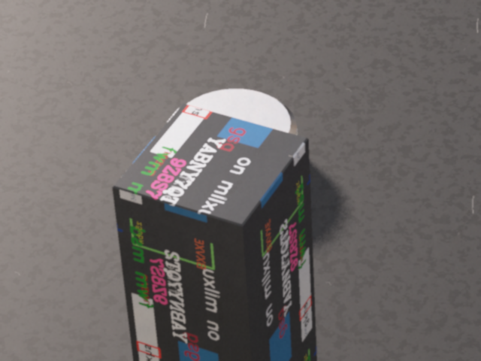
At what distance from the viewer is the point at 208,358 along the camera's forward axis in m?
1.070

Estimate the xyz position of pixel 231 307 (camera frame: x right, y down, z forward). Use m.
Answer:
(-0.004, 0.065, 1.036)

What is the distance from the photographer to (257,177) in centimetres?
102.1

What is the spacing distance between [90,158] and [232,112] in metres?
0.104

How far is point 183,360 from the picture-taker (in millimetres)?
1081

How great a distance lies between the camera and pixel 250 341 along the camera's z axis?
1046mm

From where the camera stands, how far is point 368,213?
4.284 feet

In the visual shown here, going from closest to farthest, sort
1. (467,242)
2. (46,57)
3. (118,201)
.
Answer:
(118,201), (467,242), (46,57)

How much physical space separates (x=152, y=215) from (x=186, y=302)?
57mm

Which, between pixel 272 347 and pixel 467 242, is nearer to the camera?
pixel 272 347

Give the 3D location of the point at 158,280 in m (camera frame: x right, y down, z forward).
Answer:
(-0.043, 0.052, 1.050)

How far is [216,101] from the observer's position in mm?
1346

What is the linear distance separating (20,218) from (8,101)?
0.126 m

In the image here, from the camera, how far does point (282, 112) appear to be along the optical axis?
133.4cm

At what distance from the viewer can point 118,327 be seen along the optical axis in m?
1.237

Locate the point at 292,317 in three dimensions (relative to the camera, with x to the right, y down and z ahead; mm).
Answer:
(28, 74, 1093)

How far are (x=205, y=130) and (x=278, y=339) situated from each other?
0.398ft

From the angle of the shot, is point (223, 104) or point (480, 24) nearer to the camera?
point (223, 104)

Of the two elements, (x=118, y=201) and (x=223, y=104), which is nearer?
(x=118, y=201)

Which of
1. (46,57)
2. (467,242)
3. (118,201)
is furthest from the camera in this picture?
(46,57)

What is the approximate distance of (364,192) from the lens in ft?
4.337

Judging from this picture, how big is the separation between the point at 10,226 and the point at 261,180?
337 mm

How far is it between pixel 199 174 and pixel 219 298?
0.065m
